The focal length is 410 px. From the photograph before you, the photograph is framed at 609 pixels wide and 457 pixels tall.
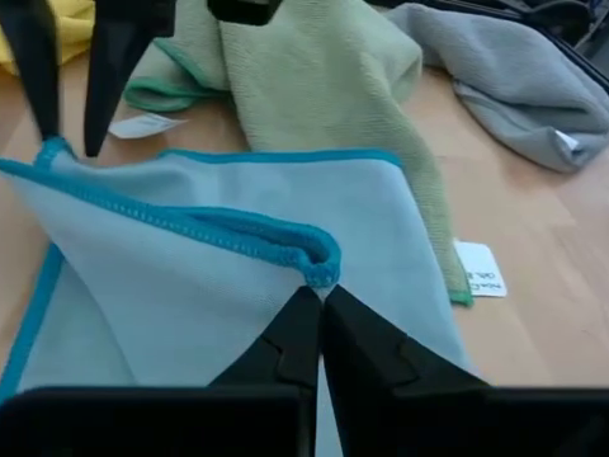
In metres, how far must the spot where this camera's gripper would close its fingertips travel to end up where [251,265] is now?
0.050

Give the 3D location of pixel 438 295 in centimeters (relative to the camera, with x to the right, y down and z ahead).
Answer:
(5.8, 2.9, 18.4)

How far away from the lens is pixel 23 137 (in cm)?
22.4

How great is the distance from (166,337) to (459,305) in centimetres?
15.3

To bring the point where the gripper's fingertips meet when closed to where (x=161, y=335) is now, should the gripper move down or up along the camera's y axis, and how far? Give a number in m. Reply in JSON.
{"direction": "down", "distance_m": 0.024}

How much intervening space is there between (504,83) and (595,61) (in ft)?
9.802

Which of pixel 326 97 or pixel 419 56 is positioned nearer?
pixel 326 97

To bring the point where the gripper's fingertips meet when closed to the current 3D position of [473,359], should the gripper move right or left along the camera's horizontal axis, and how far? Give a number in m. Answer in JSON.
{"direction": "right", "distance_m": 0.079}

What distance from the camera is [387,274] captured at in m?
0.191

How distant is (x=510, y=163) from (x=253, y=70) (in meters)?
0.220

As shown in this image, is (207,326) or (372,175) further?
(372,175)

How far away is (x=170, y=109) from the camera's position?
0.889 ft

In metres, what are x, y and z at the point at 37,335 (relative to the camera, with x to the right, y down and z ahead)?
(-0.106, 0.043, 0.156)

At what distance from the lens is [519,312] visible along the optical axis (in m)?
0.235

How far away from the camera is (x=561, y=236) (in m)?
0.293

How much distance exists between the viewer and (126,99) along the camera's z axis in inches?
10.45

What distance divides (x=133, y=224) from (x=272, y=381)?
0.410 ft

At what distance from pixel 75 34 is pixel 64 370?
0.776ft

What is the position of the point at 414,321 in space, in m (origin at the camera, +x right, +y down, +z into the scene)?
(0.047, 0.040, 0.179)

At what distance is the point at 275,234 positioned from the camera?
15.0 centimetres

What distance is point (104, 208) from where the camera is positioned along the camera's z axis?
16.1 centimetres

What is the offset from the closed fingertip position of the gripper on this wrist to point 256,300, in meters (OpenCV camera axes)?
(-0.021, 0.007, 0.041)

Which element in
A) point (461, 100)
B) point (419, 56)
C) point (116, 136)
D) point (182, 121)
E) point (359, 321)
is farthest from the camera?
point (461, 100)

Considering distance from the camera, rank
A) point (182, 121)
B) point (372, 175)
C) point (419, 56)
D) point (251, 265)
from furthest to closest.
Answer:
point (419, 56) > point (182, 121) > point (372, 175) > point (251, 265)

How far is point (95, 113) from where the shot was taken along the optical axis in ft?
0.553

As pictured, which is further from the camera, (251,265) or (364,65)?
(364,65)

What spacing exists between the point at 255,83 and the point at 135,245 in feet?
0.502
